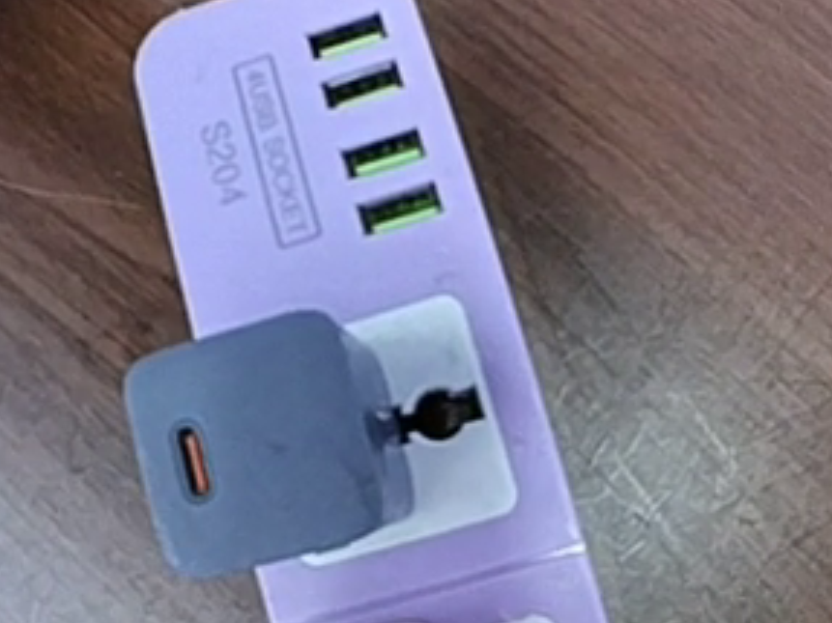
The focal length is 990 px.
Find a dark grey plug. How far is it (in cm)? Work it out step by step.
Location: (262, 421)
Edges: (238, 330), (299, 554)
Apparent size = sqrt((299 - 238)^2 + (554 - 330)^2) = 232 px
Physical size ≈ 2.7 cm
Depth = focal length * physical size / apparent size = 990 * 2.7 / 232 = 11.5 cm
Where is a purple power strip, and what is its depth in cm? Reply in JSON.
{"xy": [262, 201], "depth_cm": 15.2}
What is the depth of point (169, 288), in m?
0.184
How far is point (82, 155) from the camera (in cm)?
19.0
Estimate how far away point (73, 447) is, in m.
0.183
